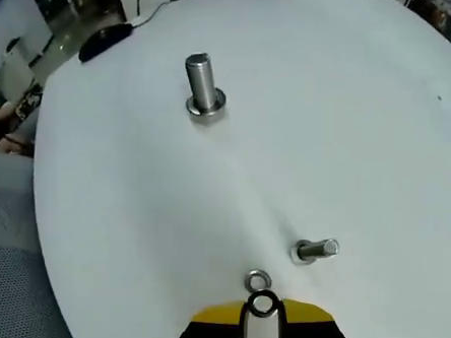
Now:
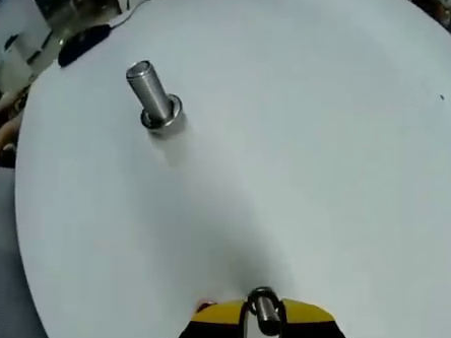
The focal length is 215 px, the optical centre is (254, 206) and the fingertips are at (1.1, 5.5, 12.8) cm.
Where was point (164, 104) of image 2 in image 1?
[211, 94]
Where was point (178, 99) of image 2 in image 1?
[221, 93]
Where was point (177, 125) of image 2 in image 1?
[217, 115]
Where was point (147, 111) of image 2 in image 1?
[194, 99]
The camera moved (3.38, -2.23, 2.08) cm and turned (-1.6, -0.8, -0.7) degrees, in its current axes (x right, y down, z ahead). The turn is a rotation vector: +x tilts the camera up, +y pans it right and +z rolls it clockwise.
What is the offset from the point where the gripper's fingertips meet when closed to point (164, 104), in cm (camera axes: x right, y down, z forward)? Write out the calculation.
Same point in image 1: (211, 94)
Lens distortion: too large to triangulate
Estimated depth: about 13.4 cm
Right of the camera: about -6.6 cm
Down from the camera: about -7.5 cm
Offset = (right, down, depth) - fingertips = (-6.6, -7.5, 13.4) - (1.1, 5.5, 12.8) = (-7.7, -13.0, 0.6) cm
Between the fingers? no
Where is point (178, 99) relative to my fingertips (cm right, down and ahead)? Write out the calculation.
Same point in image 1: (221, 93)
Lens distortion: too large to triangulate
Estimated depth: about 14.9 cm
Right of the camera: about -6.1 cm
Down from the camera: about -8.5 cm
Offset = (right, down, depth) - fingertips = (-6.1, -8.5, 14.9) - (1.1, 5.5, 12.8) = (-7.2, -14.0, 2.1) cm
Between the fingers? no
